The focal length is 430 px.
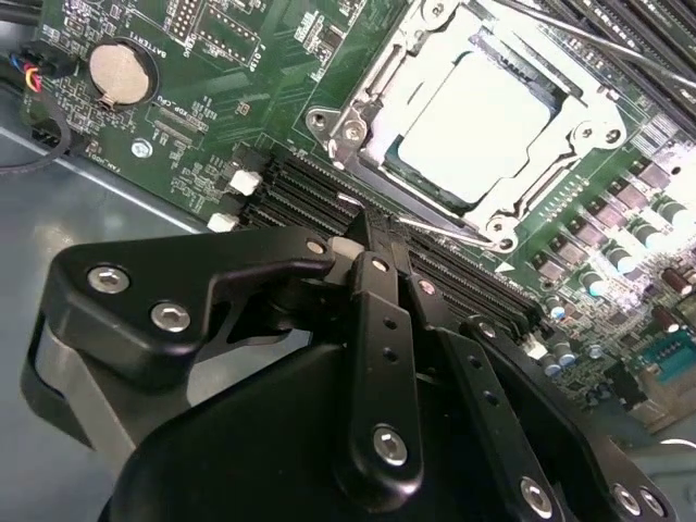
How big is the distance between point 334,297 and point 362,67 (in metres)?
0.085

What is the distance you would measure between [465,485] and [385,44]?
12.9cm

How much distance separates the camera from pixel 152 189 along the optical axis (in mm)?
175

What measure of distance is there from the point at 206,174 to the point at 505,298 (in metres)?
0.141

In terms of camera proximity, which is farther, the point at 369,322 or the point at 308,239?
the point at 308,239

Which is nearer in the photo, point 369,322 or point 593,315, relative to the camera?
point 369,322

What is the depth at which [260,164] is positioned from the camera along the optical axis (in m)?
0.153

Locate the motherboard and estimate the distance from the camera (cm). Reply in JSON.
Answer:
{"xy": [249, 99], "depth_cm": 15.5}

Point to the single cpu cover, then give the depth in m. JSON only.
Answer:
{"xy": [587, 120], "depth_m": 0.153}

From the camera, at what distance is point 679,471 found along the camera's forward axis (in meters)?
0.177

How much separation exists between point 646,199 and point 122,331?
18.9cm

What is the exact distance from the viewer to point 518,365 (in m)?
0.106

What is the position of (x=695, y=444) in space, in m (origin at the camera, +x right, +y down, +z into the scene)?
(0.155, 0.082, 0.190)

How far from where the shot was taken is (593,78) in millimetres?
147

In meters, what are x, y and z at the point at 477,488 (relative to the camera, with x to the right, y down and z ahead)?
(0.021, 0.037, 0.068)

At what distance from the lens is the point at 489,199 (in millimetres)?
166

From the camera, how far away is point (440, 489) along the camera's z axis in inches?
2.64

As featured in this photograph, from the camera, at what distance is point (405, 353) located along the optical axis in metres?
0.085

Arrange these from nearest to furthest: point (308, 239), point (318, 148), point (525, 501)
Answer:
point (525, 501), point (308, 239), point (318, 148)
